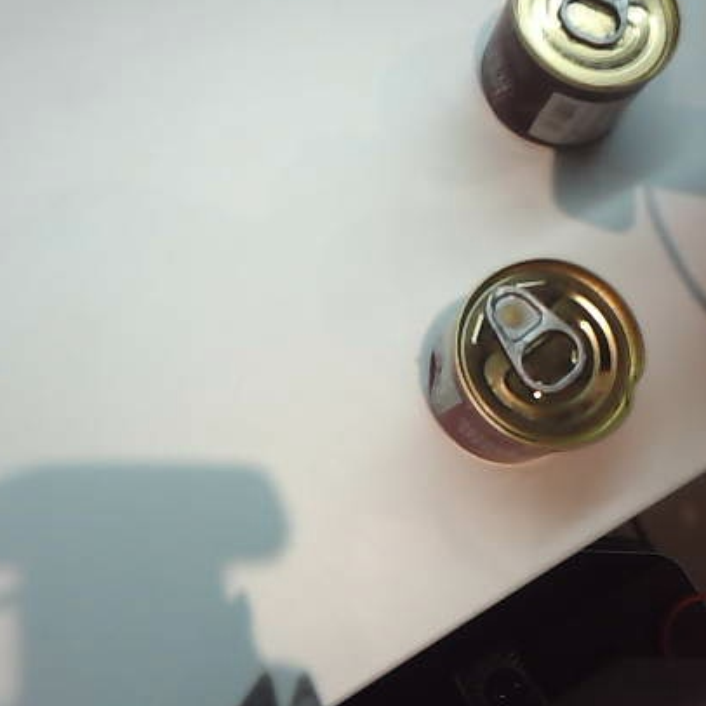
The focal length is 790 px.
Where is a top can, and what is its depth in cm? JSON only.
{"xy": [600, 32], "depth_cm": 24.1}
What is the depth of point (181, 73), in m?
0.258
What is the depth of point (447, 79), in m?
0.271
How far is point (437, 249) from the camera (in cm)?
25.7
